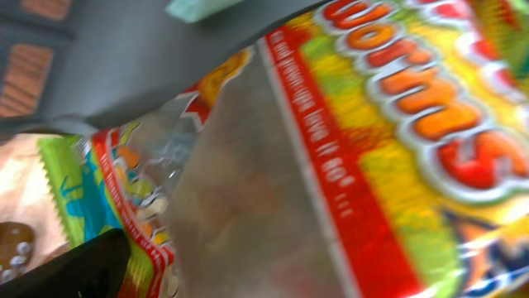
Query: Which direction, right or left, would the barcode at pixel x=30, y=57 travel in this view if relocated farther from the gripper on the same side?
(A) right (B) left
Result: (B) left
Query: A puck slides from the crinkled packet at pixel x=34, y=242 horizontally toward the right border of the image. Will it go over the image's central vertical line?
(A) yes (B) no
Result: (A) yes
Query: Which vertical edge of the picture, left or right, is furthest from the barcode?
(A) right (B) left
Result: (A) right
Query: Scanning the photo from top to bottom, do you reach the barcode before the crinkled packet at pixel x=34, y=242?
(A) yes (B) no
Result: (A) yes
